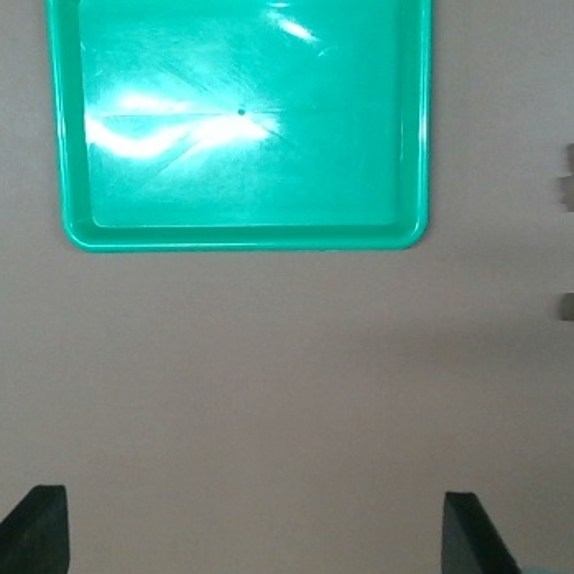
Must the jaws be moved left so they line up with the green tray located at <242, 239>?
yes
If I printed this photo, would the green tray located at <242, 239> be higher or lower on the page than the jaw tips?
higher
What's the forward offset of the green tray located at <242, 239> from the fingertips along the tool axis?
approximately 43.7 centimeters
